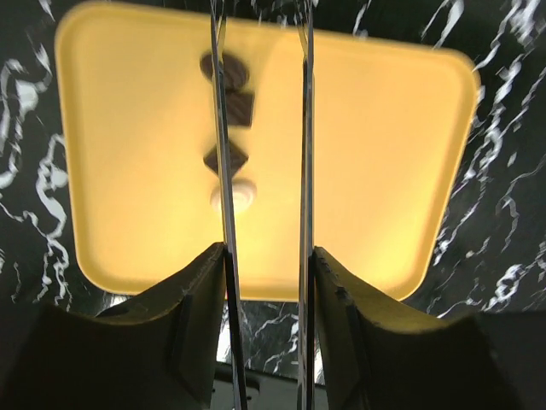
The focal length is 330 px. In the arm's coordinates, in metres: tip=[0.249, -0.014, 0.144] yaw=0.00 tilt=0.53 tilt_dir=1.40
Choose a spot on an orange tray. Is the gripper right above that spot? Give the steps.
Orange tray: at (395, 102)
Spot straight below the gripper: (255, 177)
Gap right in the picture ≈ 0.110 m
Gap up in the picture ≈ 0.060 m
Picture right, in the arm's axes = (cos(yaw), sin(yaw)) = (cos(0.00), sin(0.00)) = (1.000, 0.000)
Picture up, in the arm's axes = (-sin(yaw), cos(yaw)) = (0.000, 1.000)
Move = gap right × picture right + gap up × picture up = 0.110 × (1.000, 0.000) + 0.060 × (0.000, 1.000) = (0.110, 0.060) m
New position = tip + move = (0.249, -0.014) + (0.110, 0.060) = (0.359, 0.046) m
Length of the move = √(0.110² + 0.060²) = 0.125 m
Lined up (within 0.02 m)? 0.125 ≥ 0.02, so no
